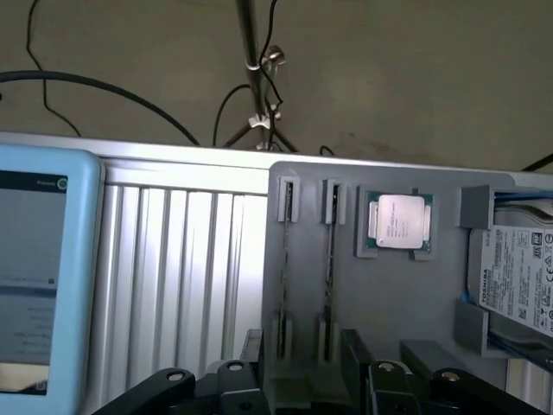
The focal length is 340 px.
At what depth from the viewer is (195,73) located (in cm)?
112.4

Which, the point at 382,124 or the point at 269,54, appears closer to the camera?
the point at 269,54

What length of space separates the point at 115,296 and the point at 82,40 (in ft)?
3.842

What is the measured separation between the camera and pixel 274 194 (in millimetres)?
277

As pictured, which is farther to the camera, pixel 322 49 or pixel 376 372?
pixel 322 49

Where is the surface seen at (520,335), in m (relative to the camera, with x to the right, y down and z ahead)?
(0.157, 0.079, 0.216)

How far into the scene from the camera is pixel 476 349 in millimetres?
251

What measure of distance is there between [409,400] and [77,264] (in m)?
0.249

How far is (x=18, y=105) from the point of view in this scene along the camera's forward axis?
1108mm

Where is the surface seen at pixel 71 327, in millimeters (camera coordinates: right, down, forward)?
(-153, 87, 252)

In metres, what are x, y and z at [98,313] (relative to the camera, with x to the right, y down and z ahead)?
(-0.148, 0.086, 0.283)

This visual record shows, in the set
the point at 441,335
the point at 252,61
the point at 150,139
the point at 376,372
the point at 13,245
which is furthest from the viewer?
the point at 150,139

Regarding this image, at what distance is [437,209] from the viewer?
27.2 centimetres

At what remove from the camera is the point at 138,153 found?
28.5cm

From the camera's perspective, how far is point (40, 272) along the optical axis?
25.4 cm

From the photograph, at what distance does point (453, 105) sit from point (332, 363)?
1159 millimetres

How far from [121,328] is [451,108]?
122.0cm

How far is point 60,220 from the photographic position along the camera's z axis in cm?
25.5

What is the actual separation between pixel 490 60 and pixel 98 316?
1.391 metres

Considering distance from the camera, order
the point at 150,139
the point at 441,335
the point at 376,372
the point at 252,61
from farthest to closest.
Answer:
the point at 150,139, the point at 252,61, the point at 441,335, the point at 376,372

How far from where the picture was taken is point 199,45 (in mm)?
1128

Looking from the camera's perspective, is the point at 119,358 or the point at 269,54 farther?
the point at 269,54

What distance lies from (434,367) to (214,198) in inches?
8.19
